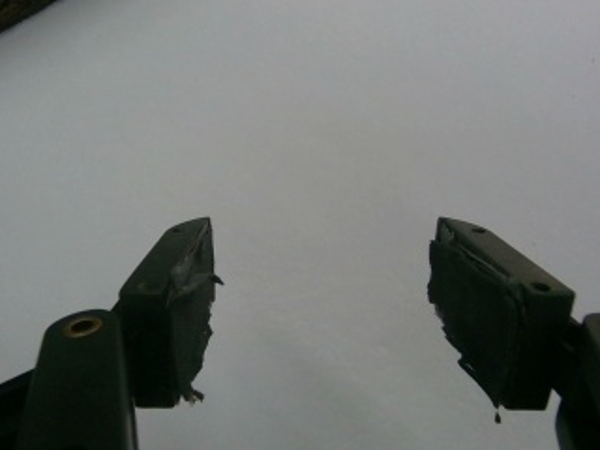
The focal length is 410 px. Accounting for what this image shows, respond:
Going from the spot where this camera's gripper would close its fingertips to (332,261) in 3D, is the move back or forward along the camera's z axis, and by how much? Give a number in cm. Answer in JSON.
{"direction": "forward", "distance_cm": 8.9}

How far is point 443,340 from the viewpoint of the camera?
0.600ft

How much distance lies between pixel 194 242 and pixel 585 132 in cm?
25.1

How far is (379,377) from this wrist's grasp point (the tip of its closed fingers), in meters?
0.091

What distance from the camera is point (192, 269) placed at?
0.268ft

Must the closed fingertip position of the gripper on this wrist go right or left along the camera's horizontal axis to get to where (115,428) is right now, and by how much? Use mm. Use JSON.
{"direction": "left", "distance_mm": 27}

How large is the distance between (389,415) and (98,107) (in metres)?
0.241

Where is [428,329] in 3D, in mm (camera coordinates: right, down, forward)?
(58, 47, 185)

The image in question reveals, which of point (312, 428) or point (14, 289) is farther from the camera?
point (14, 289)

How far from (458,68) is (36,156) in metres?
0.269

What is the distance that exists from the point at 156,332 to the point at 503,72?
278 millimetres

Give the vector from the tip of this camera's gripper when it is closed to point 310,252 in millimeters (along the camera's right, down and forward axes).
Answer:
(0, 7, 92)

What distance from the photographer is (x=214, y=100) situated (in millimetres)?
256

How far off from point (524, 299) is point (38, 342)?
0.200 metres

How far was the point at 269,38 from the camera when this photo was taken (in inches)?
11.15

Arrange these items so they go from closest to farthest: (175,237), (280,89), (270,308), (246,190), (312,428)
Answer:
(175,237)
(312,428)
(270,308)
(246,190)
(280,89)

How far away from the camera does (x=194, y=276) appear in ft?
0.270

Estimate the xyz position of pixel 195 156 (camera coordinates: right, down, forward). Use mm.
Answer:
(-60, -40, 234)

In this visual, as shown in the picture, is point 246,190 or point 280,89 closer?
point 246,190

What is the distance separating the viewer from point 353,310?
190 mm

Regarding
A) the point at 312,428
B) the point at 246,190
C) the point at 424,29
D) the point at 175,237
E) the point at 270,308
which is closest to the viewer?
the point at 175,237

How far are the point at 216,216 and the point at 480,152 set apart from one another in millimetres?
152

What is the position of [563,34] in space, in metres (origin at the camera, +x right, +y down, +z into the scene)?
(0.181, -0.131, 0.284)

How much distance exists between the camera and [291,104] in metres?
0.253

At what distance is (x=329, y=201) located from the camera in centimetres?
21.9

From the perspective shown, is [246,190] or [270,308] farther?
[246,190]

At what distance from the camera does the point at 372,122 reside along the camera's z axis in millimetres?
245
